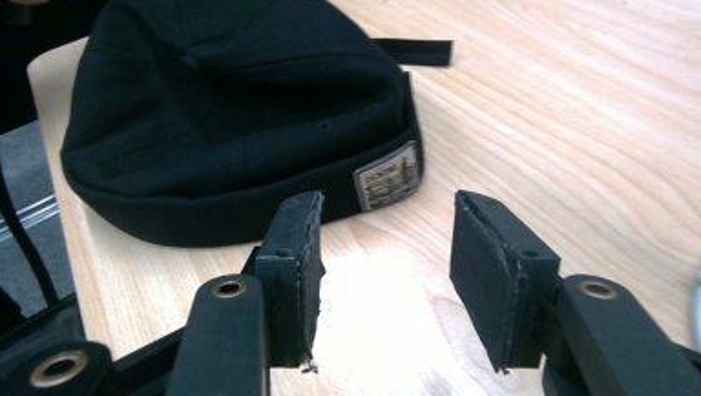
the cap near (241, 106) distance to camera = 191 millimetres
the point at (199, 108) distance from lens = 194 millimetres
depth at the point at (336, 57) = 178 millimetres
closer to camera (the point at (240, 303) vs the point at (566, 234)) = the point at (240, 303)
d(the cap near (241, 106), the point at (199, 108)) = 22 millimetres
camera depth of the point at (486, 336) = 83 millimetres
